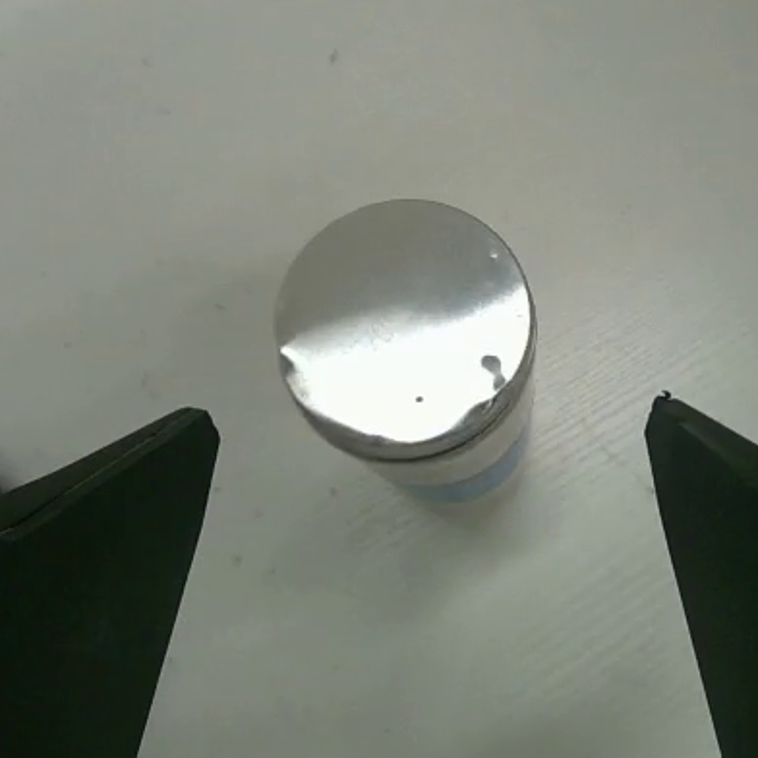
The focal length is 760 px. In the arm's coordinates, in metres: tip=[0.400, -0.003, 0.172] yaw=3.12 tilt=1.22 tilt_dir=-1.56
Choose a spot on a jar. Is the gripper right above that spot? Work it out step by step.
Jar: at (405, 316)
Where the gripper would land: (432, 429)
Offset right in the picture ≈ -0.006 m
Offset up in the picture ≈ 0.024 m
Picture right, in the arm's axes = (cos(yaw), sin(yaw)) = (cos(3.12), sin(3.12)) = (-1.000, 0.022)
Picture up, in the arm's axes = (-sin(yaw), cos(yaw)) = (-0.022, -1.000)
Move = offset right × picture right + offset up × picture up = -0.006 × (-1.000, 0.022) + 0.024 × (-0.022, -1.000) = (0.005, -0.024) m
New position = tip + move = (0.400, -0.003) + (0.005, -0.024) = (0.405, -0.027) m
Length of the move = √(0.005² + (-0.024)²) = 0.025 m
Lined up (within 0.02 m)? 0.025 ≥ 0.02, so no
